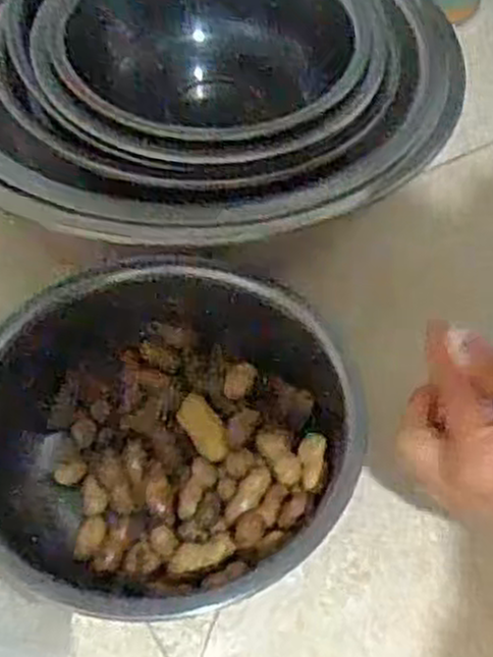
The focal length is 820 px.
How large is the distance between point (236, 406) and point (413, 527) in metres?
0.111

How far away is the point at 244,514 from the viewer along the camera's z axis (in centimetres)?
39.1

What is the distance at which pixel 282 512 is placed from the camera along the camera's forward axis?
15.52 inches

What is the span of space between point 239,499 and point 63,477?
99mm

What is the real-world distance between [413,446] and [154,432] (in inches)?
5.50

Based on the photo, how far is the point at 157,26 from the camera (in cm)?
54.8

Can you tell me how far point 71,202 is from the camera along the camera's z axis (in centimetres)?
44.3

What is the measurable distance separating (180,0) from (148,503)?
12.75 inches

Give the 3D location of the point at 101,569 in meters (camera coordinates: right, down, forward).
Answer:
(-0.067, 0.113, 0.409)

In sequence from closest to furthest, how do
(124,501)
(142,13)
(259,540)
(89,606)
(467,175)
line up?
(89,606)
(259,540)
(124,501)
(142,13)
(467,175)

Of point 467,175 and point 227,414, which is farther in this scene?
point 467,175

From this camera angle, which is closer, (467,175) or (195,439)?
(195,439)

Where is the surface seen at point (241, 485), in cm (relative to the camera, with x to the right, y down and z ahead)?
(-0.1, 7.4, 40.2)

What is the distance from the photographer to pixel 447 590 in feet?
1.347

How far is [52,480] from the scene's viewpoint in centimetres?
44.0

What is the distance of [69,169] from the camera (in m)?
0.445

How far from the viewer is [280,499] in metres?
0.398

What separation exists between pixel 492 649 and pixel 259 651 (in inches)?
4.36

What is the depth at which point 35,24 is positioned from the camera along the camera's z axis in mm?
472

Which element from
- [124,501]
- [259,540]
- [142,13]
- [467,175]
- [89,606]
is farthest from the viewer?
[467,175]

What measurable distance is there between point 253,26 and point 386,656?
0.391 m

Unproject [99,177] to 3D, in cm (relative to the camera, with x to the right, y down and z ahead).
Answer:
(-7.8, -8.1, 44.2)

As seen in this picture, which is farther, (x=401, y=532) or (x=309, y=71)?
(x=309, y=71)
